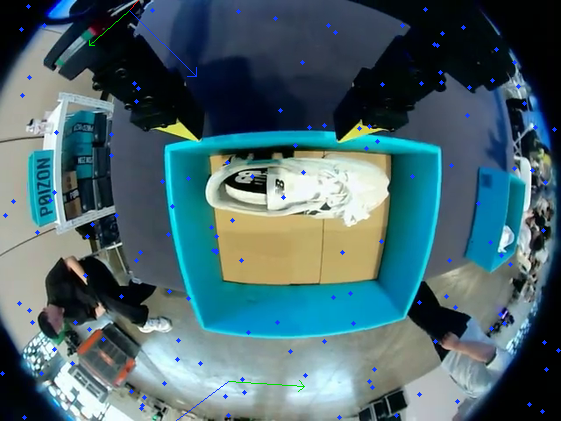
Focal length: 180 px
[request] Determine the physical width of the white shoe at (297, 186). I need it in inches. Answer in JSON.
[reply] {"answer_in": 2.9}
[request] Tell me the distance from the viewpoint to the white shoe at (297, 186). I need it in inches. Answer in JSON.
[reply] {"answer_in": 8.9}
